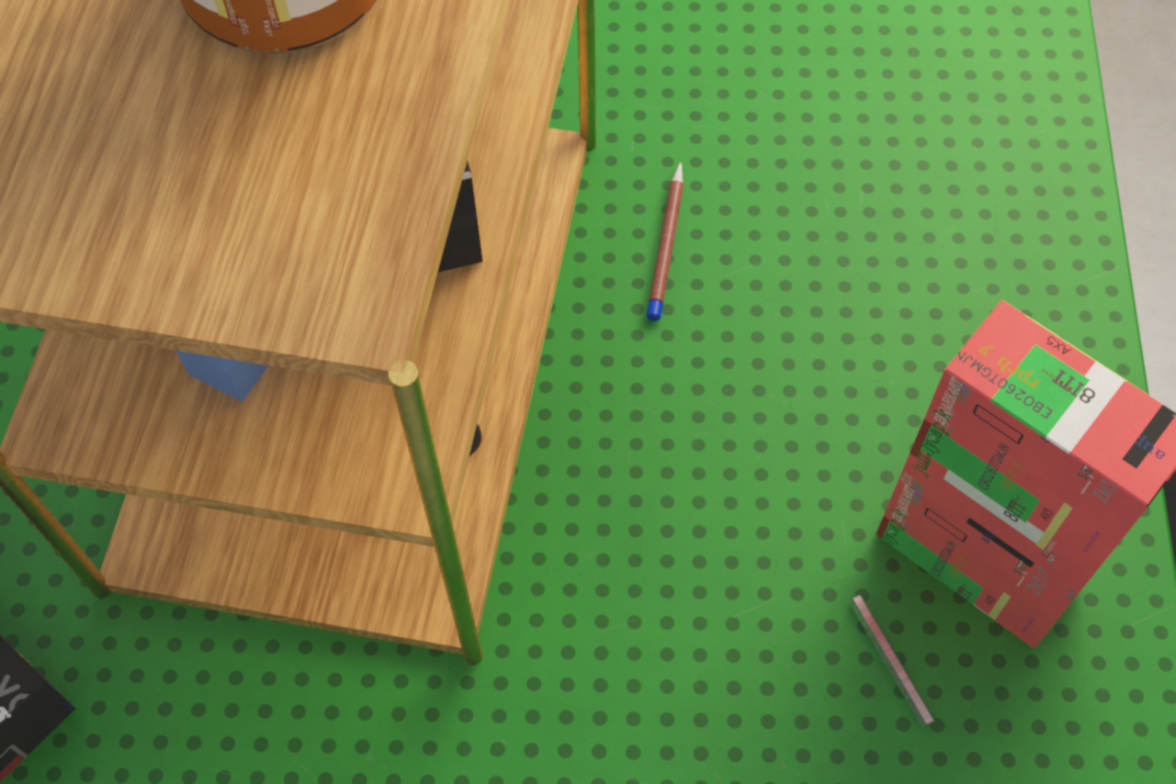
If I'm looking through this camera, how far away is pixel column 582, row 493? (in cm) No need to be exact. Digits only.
79

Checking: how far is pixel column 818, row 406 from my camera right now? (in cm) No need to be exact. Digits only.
81

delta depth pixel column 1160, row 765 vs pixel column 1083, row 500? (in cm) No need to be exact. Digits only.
10

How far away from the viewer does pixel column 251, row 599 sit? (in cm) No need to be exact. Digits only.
75

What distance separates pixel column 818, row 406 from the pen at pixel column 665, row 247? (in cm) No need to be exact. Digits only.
12

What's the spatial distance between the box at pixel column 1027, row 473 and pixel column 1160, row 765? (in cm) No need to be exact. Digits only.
19

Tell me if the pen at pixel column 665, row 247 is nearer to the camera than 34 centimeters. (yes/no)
no

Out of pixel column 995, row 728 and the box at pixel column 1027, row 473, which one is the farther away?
pixel column 995, row 728

